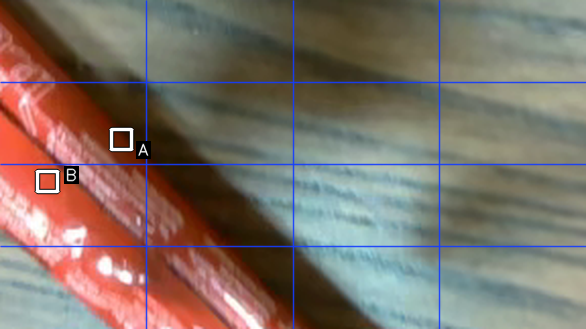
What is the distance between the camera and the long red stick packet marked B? 10.3 cm
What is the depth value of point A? 10.4 cm
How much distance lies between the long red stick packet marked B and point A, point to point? 1.3 cm
